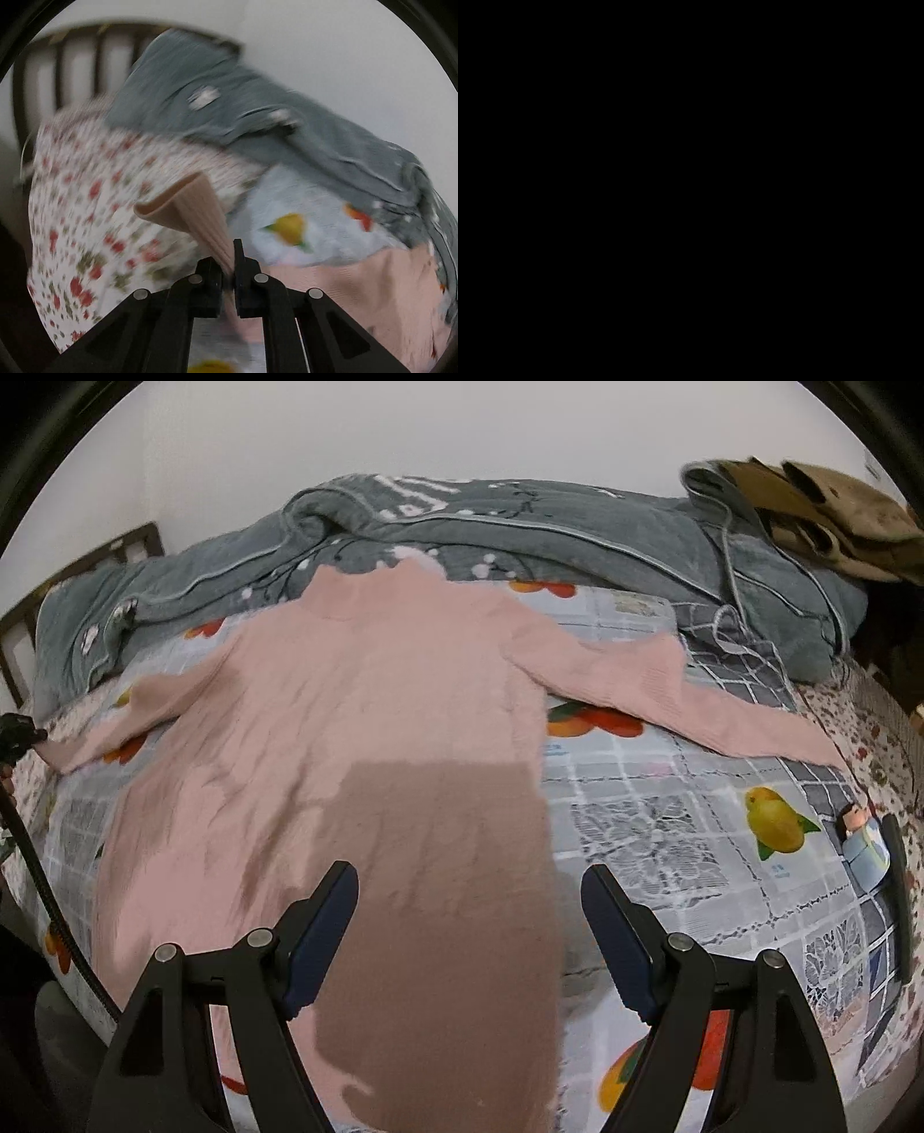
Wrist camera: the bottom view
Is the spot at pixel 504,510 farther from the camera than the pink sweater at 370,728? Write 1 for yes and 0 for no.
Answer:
1
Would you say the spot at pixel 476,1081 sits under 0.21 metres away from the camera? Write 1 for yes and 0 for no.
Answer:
1
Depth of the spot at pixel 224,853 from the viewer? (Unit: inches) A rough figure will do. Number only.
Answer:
6
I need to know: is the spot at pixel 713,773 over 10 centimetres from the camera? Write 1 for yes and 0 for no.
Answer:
1
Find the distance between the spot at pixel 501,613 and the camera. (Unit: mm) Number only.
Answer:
370
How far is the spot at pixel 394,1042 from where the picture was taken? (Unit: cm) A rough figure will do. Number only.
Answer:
11
